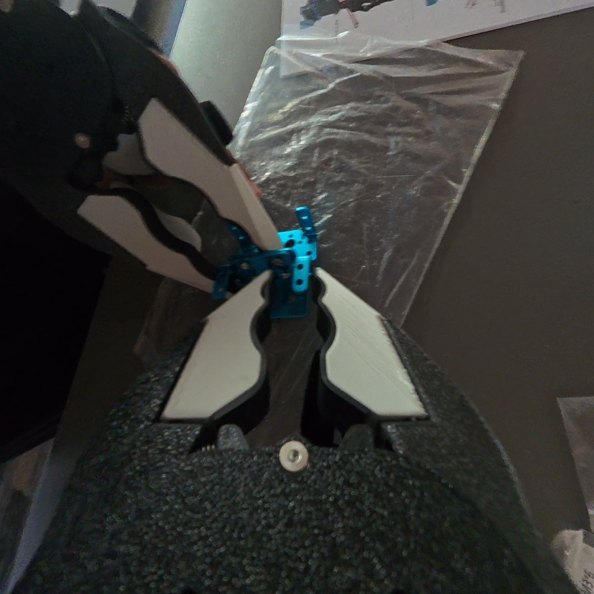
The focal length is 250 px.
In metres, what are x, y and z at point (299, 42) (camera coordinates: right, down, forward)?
(0.002, -0.209, 0.205)

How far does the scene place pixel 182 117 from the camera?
11.4cm

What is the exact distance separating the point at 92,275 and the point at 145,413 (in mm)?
217

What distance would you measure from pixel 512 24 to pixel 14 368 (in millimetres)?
412

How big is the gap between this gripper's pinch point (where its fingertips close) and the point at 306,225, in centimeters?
3.3

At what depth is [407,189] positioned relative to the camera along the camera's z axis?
16.7 cm

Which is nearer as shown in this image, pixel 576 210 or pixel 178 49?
pixel 576 210

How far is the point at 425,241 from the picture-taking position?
159mm

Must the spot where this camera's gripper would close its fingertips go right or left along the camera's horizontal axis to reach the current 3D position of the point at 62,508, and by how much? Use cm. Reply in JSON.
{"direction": "left", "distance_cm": 4.4}

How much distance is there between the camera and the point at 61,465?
199 mm

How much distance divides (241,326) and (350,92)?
200 millimetres

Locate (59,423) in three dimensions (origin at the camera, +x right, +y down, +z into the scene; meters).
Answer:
(-0.207, 0.110, 0.217)

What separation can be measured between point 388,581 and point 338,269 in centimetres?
14.6

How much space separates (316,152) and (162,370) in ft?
0.592

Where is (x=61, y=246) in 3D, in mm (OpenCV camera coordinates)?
(-187, -40, 197)

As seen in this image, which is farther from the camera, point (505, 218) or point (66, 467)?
point (66, 467)

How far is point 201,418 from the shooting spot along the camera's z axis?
0.206ft

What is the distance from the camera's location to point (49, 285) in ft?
0.626

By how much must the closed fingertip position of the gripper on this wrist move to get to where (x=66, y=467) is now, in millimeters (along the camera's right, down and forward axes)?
(-183, 151, 46)

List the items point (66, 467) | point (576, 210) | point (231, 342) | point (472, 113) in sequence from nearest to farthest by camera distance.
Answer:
point (231, 342) < point (576, 210) < point (472, 113) < point (66, 467)

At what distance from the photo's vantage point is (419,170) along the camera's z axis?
16.7cm

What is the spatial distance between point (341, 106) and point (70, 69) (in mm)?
161

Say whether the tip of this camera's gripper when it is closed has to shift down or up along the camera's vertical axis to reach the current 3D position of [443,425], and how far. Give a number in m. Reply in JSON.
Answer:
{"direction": "down", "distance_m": 0.047}

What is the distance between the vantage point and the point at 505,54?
16.4cm

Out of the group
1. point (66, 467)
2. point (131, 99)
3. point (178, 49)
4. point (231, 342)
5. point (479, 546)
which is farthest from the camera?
point (178, 49)

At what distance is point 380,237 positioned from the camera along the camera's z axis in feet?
0.545

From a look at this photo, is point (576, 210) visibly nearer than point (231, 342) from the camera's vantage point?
No
